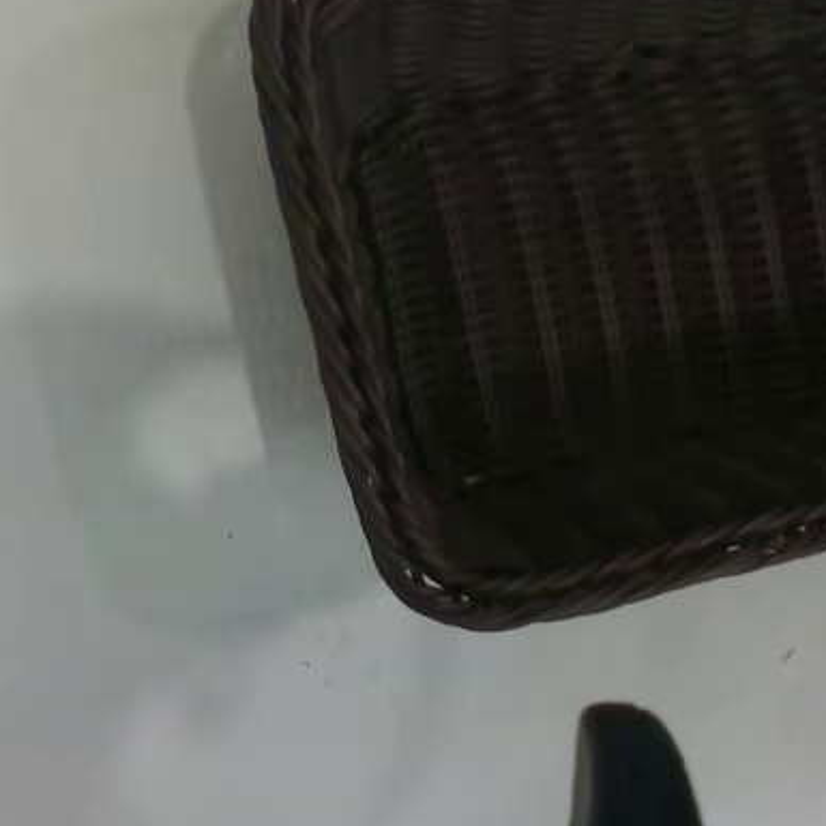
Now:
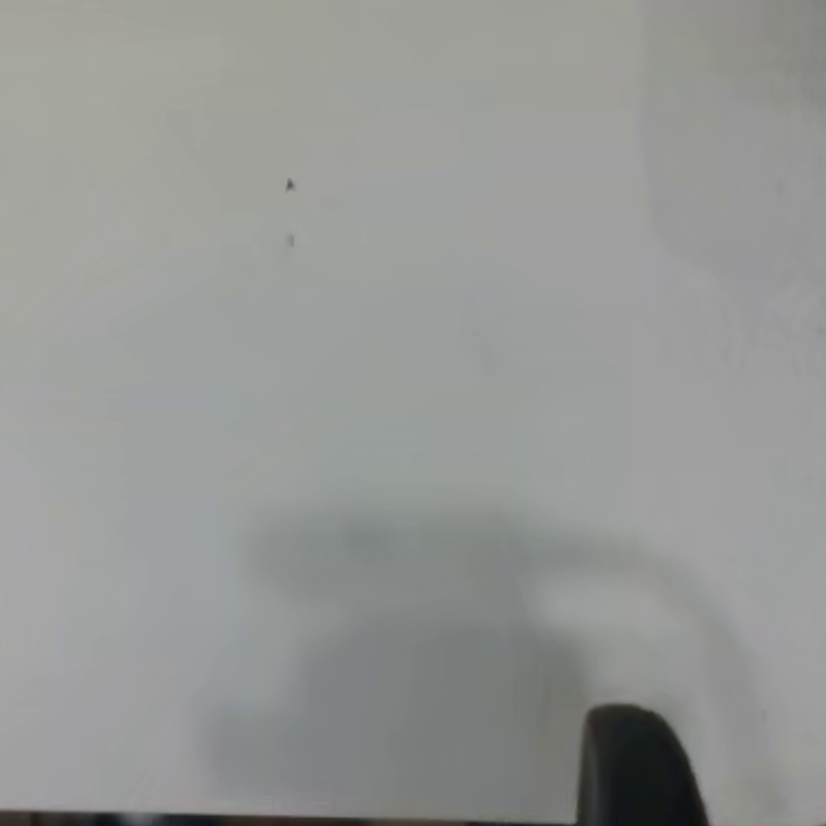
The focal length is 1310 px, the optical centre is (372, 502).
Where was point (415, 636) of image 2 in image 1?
out of view
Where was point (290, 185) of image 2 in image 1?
out of view
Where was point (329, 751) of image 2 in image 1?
out of view
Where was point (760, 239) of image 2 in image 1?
[222, 592]
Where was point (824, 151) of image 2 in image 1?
[260, 490]
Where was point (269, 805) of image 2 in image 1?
out of view
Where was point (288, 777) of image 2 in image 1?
out of view
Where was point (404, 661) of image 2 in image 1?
out of view
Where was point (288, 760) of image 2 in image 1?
out of view
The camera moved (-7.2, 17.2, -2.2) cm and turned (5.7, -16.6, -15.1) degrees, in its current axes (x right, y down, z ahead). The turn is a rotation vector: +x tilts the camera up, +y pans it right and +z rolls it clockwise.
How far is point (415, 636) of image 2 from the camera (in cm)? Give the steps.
Same point in image 1: out of view, so can't triangulate
Estimated depth ≈ 47.7 cm
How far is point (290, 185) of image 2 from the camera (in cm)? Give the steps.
Same point in image 1: out of view, so can't triangulate
Estimated depth ≈ 48.6 cm
